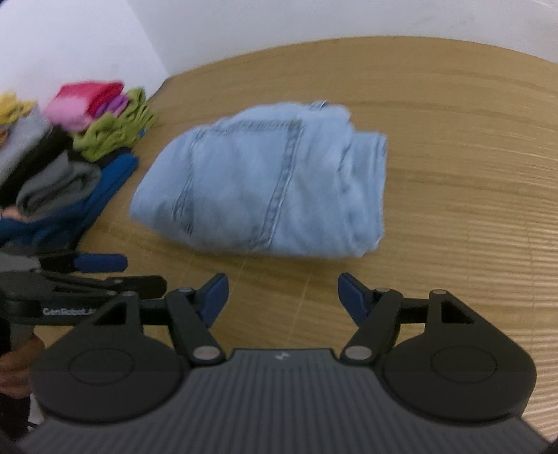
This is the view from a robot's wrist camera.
Q1. Who is nearer to the camera, the spot at pixel (114,174) or the spot at pixel (139,41)?
A1. the spot at pixel (114,174)

Q2. Now find how far the spot at pixel (344,380) is from the spot at pixel (114,174).
A2. roughly 0.539 m

Q3. The spot at pixel (100,99) and the spot at pixel (319,359): which one is nearer to the camera?
A3. the spot at pixel (319,359)

Q4. From the camera's point of view, which is nearer: the spot at pixel (344,380) or the spot at pixel (120,147)?
A4. the spot at pixel (344,380)

Q5. Between the spot at pixel (120,147) and the spot at pixel (139,41), what's the distance?
A5. roughly 0.565 m

Q6. What is the distance between the camera and the spot at pixel (142,22)?
A6. roughly 0.631 m

